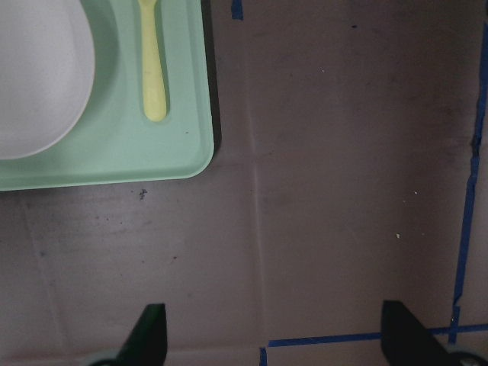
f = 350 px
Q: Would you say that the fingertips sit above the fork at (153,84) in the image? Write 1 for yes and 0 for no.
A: 0
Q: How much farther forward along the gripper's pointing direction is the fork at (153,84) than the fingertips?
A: approximately 19.3 cm
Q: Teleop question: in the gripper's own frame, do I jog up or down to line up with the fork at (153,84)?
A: up
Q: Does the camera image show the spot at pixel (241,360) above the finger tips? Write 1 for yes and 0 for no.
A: 0
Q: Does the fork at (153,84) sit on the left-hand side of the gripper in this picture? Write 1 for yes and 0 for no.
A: 1
